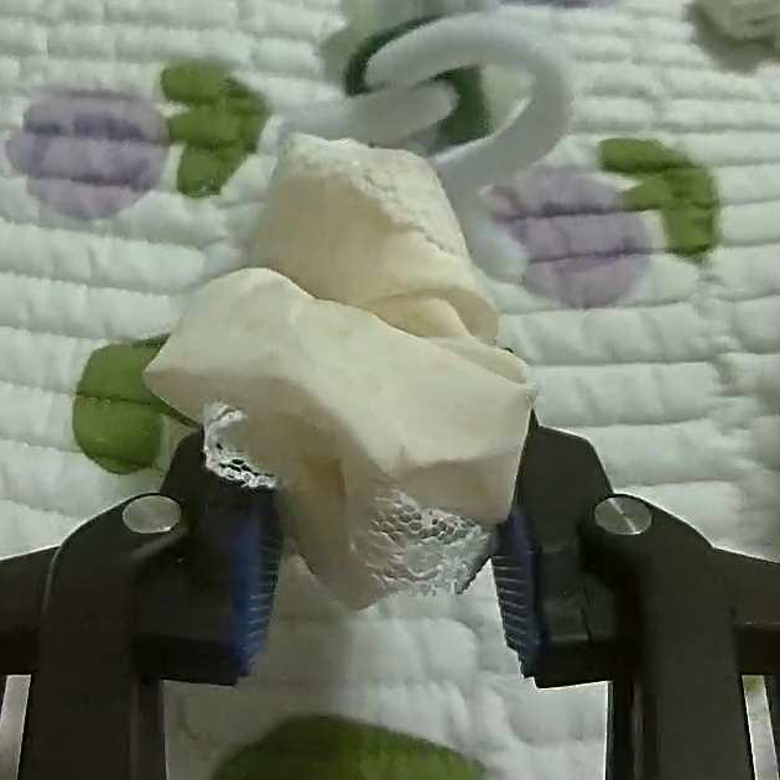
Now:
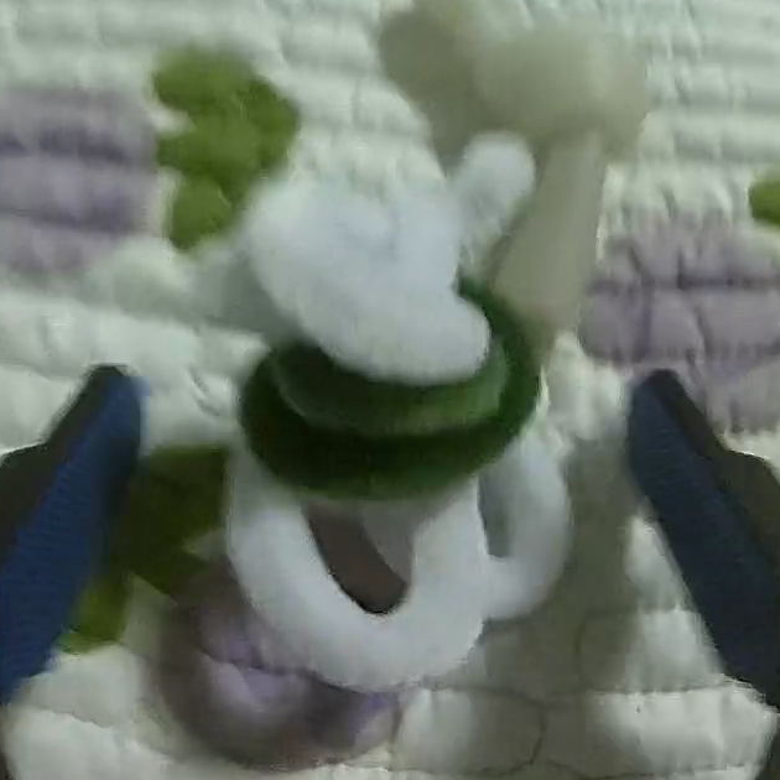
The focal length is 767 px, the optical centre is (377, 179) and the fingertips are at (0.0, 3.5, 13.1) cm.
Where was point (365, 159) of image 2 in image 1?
[316, 134]
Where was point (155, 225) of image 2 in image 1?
[168, 182]
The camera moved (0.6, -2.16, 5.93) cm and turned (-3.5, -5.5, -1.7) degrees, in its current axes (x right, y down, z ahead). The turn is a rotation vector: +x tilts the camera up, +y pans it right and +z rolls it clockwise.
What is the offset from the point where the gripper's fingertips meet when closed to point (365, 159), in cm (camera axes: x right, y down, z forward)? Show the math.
In image 1: (316, 134)
Lens distortion: small
Without the rotation = (316, 134) rotated by (3.5, 5.5, 1.7) degrees = (392, 86)
Shift in y = 86 − 159 = -73 px
Pixels from centre = 86 − 179 = -93 px
Depth = (focal length × move down − pixels from centre × move ahead) / shift = (767 × (-2.16) − (-93) × 5.93) / (-73) = (-1656.72 − (-551.49)) / (-73) = -1105.23 / (-73) = 15.1 cm
Right of the camera = (x − centre x) × depth / focal length = (365 − 377) × 15.1 / 767 = -0.2 cm
Down from the camera = (y − centre y) × depth / focal length = (159 − 179) × 15.1 / 767 = -0.4 cm
Offset = (right, down, depth) − fingertips = (-0.2, -0.4, 15.1) − (0.0, 3.5, 13.1) = (-0.2, -3.9, 2.0) cm
Would the fingertips close on that exact spot? no
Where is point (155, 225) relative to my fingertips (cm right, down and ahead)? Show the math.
In image 1: (168, 182)
Lens distortion: small
Without the rotation = (168, 182) rotated by (3.5, 5.5, 1.7) degrees = (246, 130)
Shift in y = 130 − 225 = -95 px
Pixels from centre = 130 − 179 = -49 px
Depth = (focal length × move down − pixels from centre × move ahead) / shift = (767 × (-2.16) − (-49) × 5.93) / (-95) = (-1656.72 − (-290.57)) / (-95) = -1366.15 / (-95) = 14.4 cm
Right of the camera = (x − centre x) × depth / focal length = (155 − 377) × 14.4 / 767 = -4.2 cm
Down from the camera = (y − centre y) × depth / focal length = (225 − 179) × 14.4 / 767 = 0.9 cm
Offset = (right, down, depth) − fingertips = (-4.2, 0.9, 14.4) − (0.0, 3.5, 13.1) = (-4.2, -2.6, 1.3) cm
Would the fingertips close on that exact spot? no
